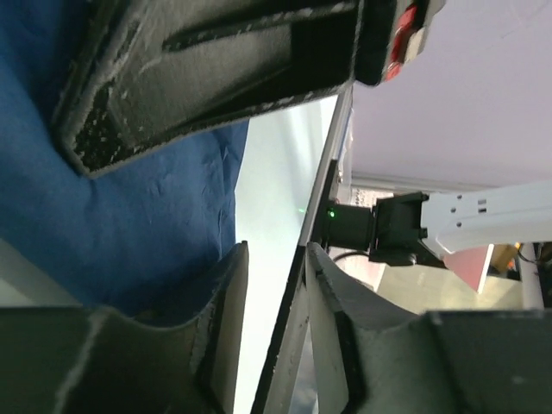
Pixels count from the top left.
<question>How far is pixel [445, 160] from me, looking through this camera, in centimeters? Spell it out.</question>
<answer>Seventy-three centimetres.</answer>
<question>Depth-wise, pixel [260, 26] or pixel [489, 21]: which comes first?</question>
<answer>Pixel [260, 26].</answer>
<question>Looking at this photo, what's the depth of pixel [294, 95], in centimeters? Spell it out.</question>
<answer>Ten centimetres.</answer>
